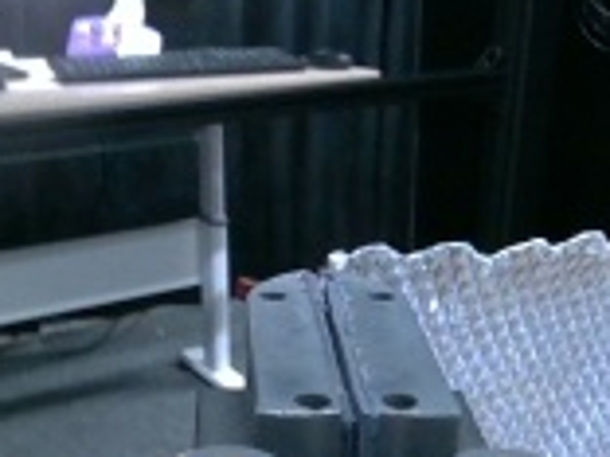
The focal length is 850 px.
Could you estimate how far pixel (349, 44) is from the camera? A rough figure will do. about 225 centimetres
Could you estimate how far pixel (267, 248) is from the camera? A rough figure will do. about 241 centimetres
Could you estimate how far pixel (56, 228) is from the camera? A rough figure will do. about 200 centimetres
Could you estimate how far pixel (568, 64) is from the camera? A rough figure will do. about 146 centimetres
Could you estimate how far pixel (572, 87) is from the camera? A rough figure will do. about 146 centimetres
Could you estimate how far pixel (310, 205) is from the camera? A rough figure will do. about 246 centimetres
